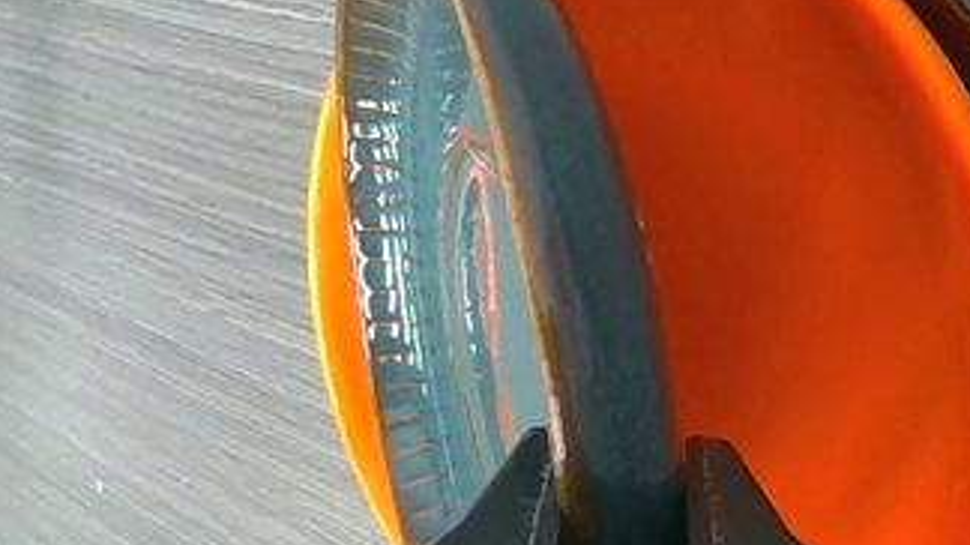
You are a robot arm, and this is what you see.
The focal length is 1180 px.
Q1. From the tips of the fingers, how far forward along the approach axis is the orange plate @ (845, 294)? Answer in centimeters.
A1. 3.3cm along the approach axis.

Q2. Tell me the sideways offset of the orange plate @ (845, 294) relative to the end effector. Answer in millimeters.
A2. It's 30mm to the right.

